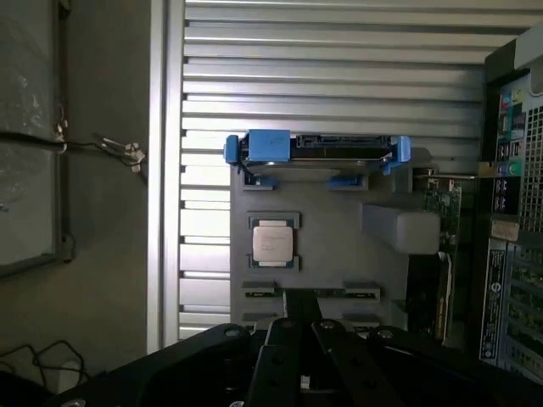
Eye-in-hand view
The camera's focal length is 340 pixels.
- further back: the hard drive at column 316, row 149 or the cpu at column 274, row 242: cpu
- the spot at pixel column 517, row 168 observed depth (inches): 12
- range the spot at pixel column 245, row 218 to the hard drive at column 316, row 149 (inches): 6
- sensor-to-spot at pixel column 237, row 288 distance (inches): 15
